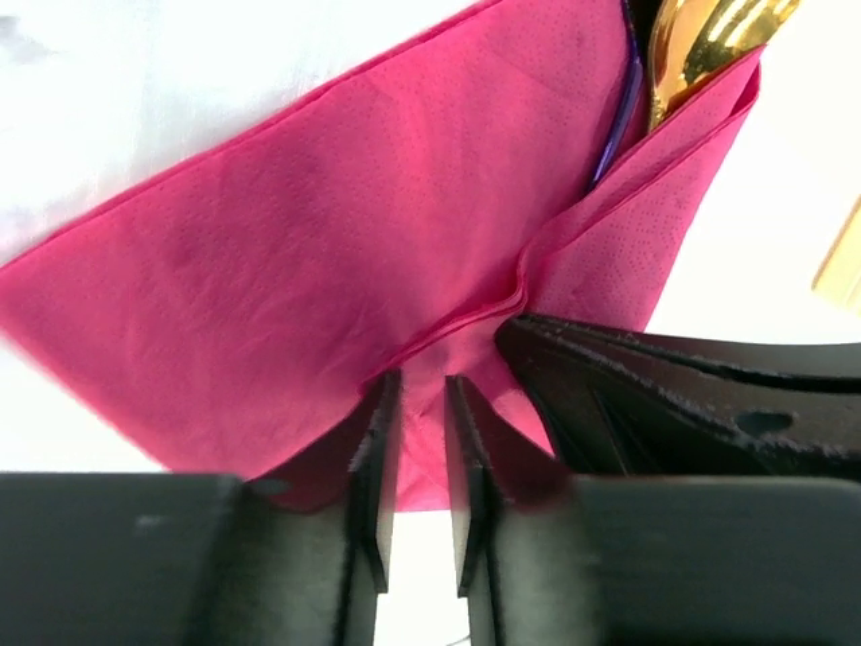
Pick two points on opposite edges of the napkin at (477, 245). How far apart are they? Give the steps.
True span ≈ 18.6 cm
Edges: (125, 434), (755, 97)
Span in pixels = √((755 − 125)² + (434 − 97)²) = 714 px
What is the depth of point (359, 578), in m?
0.089
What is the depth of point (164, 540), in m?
0.032
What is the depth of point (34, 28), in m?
0.080
